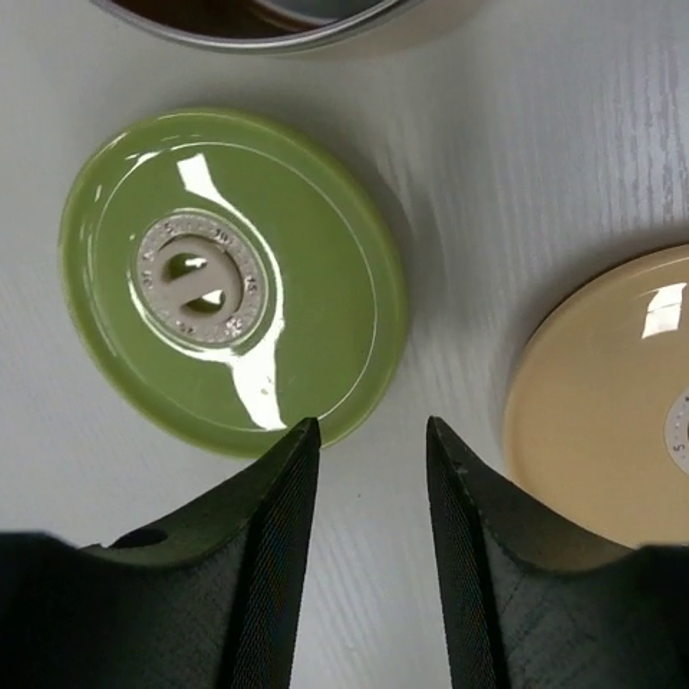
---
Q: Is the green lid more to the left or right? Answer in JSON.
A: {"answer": "left"}
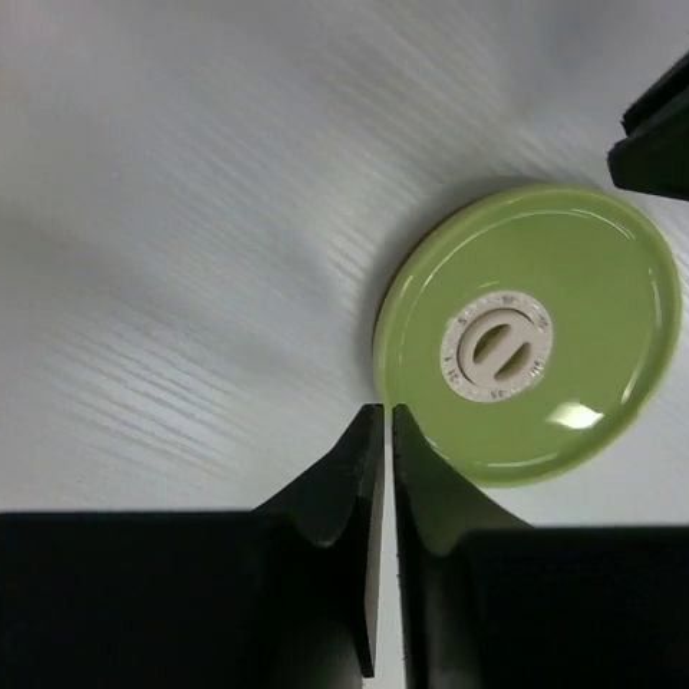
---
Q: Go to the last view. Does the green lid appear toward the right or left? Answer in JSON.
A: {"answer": "right"}
